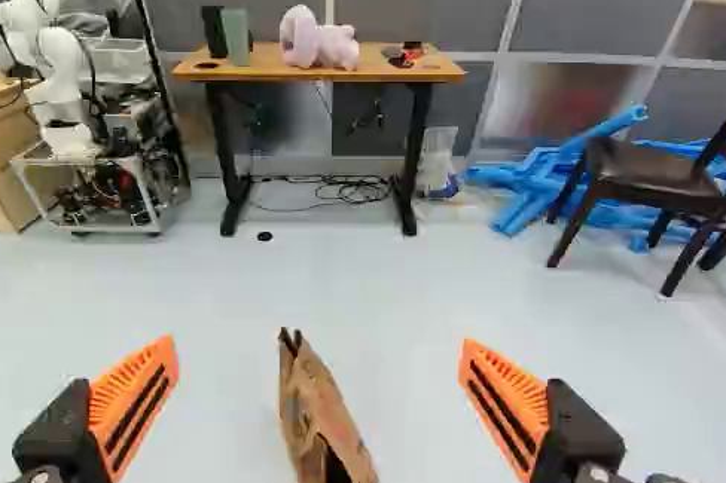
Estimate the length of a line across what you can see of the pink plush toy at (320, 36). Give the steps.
Physical span ≈ 26.7 cm
Opposite edges: (280, 35), (352, 38)
Span in the image = √((352 − 280)² + (38 − 35)²) = 72 px
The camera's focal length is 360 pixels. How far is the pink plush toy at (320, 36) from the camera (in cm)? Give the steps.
Distance from the camera = focal length × physical span / span in the image = 360 × 26.7 / 72 = 133.5 cm
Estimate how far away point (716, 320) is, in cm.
133.2
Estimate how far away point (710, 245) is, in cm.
155.8
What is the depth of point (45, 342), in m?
1.301
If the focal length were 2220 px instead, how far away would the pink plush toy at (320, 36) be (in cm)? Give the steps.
Distance from the camera = focal length × physical span / span in the image = 2220 × 26.7 / 72 = 823.2 cm
